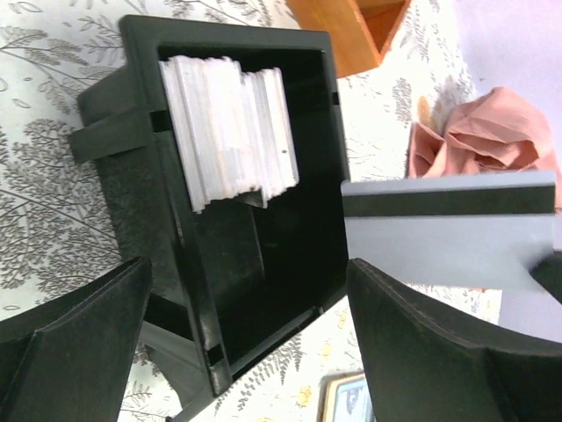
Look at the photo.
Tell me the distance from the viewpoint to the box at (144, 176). Around 14 centimetres.
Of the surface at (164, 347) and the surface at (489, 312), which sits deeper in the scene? The surface at (489, 312).
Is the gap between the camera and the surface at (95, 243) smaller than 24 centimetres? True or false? True.
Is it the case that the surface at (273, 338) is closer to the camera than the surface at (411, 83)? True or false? True.
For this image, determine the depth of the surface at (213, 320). Around 15 centimetres.
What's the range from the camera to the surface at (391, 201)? Around 17 centimetres.
